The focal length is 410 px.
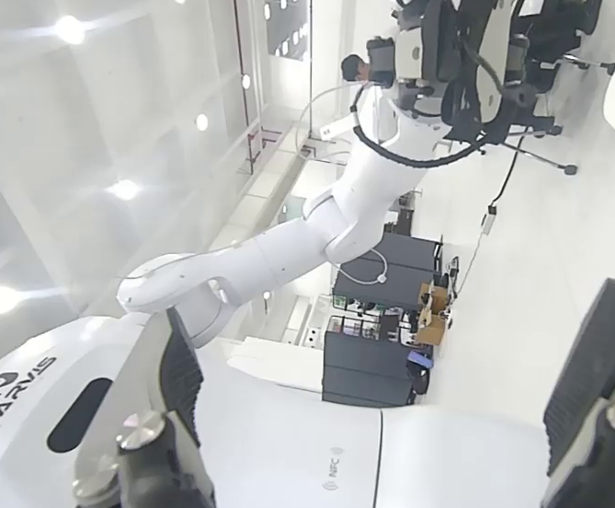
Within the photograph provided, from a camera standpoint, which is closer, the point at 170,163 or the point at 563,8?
the point at 563,8

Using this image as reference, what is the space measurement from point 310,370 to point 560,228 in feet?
14.18

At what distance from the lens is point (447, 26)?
0.544 ft

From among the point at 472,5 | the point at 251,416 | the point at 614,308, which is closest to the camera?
the point at 614,308

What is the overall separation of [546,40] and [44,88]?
4.53 m

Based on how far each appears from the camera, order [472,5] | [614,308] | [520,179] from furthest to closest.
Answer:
[520,179]
[472,5]
[614,308]

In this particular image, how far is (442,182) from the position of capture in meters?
5.17

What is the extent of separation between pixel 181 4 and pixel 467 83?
21.898ft

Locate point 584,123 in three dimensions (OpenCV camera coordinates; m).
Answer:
(1.506, -0.707, 2.025)

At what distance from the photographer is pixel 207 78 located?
6.42 m

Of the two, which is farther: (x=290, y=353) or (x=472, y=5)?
(x=290, y=353)

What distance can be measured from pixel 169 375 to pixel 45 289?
5.48 m

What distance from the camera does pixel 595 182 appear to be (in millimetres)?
1811

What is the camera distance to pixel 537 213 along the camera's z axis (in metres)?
2.51

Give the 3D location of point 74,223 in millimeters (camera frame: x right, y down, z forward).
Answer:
(-2444, -305, 5009)

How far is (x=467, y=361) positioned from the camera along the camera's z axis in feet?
11.19

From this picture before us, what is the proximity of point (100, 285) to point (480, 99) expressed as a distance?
5727 mm

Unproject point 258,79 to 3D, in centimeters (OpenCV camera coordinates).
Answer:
(-72.1, -288.9, 728.0)

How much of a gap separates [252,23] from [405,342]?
5491mm

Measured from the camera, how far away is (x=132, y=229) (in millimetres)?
5656

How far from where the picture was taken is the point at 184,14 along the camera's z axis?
5.95 metres

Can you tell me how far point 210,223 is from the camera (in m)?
6.82

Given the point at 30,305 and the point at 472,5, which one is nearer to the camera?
the point at 472,5
